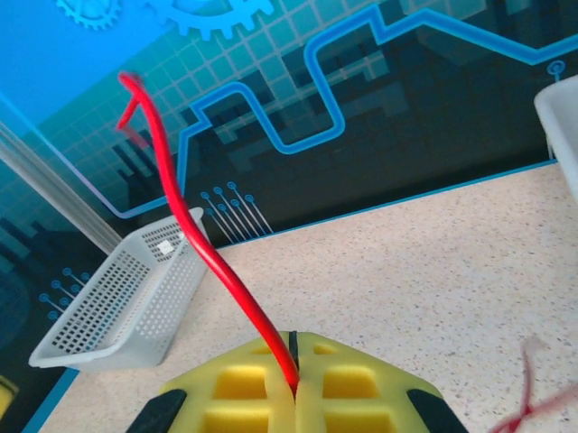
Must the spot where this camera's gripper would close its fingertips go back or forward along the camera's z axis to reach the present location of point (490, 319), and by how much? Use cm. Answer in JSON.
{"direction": "forward", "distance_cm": 28.2}

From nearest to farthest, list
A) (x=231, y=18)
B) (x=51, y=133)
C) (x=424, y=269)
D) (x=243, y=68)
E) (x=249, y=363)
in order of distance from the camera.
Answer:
(x=249, y=363) → (x=424, y=269) → (x=231, y=18) → (x=243, y=68) → (x=51, y=133)

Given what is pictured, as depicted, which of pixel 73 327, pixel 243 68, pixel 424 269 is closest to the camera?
pixel 424 269

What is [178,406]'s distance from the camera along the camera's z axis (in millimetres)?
59

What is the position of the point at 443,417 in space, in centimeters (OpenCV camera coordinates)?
(2.4, 3.1, 5.5)

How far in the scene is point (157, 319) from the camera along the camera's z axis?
0.586 meters

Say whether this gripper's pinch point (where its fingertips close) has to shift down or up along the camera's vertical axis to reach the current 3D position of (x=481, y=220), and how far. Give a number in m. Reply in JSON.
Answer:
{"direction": "up", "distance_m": 0.034}

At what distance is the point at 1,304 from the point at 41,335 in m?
0.099

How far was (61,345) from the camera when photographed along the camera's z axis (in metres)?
0.659

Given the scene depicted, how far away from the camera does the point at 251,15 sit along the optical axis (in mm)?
493

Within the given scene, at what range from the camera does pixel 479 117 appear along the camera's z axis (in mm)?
508

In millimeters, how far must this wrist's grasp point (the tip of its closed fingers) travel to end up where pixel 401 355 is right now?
348

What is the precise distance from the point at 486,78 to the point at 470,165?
13.7 cm

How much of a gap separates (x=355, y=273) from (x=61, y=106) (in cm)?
63.5

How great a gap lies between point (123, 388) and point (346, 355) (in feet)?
2.144

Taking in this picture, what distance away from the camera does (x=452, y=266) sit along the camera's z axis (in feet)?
1.479

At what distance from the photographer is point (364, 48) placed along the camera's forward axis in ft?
1.590

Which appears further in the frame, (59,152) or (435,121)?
(59,152)

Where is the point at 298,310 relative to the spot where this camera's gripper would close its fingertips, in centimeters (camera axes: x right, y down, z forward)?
(1.1, 10.1, 43.8)

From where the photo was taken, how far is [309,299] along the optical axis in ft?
1.755

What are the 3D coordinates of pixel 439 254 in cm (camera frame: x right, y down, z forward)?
(20.1, 4.7, 47.6)

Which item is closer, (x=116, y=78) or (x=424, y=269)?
(x=424, y=269)

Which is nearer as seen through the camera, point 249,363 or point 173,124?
point 249,363

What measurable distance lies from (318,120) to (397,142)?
13.2cm

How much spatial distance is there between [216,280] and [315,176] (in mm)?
285

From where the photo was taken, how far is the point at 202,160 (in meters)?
0.679

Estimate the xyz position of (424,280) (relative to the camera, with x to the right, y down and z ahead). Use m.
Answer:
(0.173, 0.079, 0.456)
